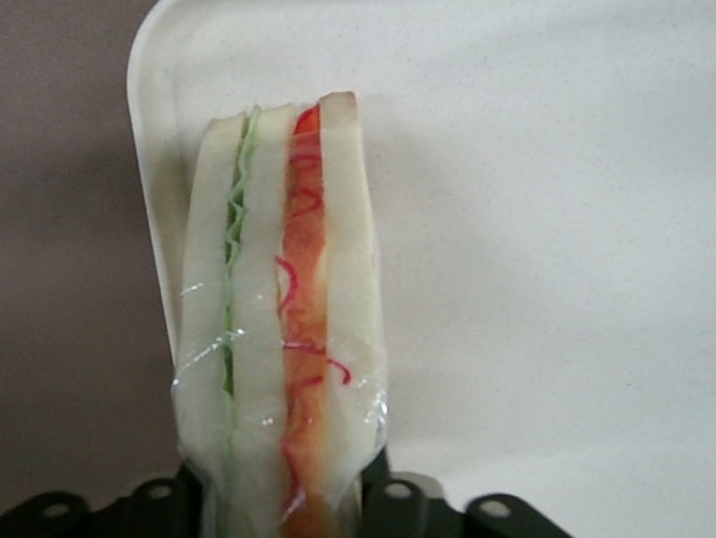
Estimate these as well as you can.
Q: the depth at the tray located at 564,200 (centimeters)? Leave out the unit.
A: 18.8
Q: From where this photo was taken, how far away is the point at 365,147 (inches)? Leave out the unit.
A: 7.2
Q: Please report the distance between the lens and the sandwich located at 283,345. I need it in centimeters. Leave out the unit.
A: 12.9
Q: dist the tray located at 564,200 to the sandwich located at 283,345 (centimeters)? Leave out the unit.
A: 11.2
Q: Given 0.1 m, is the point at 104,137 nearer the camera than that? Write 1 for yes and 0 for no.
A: 0
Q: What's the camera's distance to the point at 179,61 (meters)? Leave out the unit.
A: 0.175
